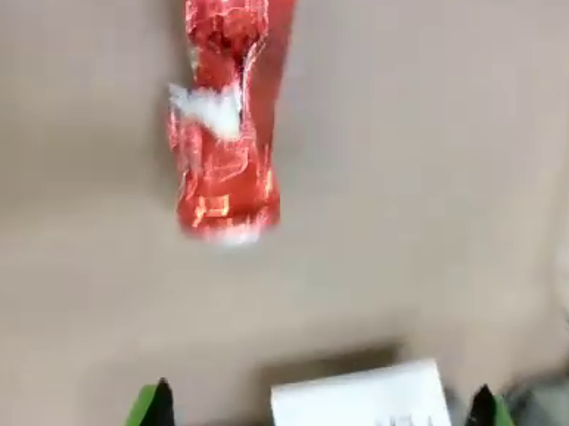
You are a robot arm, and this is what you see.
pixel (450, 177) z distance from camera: 0.348 m
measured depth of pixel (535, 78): 0.347 m
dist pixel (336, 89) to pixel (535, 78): 0.160 m
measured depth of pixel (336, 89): 0.296 m
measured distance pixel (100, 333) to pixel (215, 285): 0.074 m
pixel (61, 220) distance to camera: 0.264 m
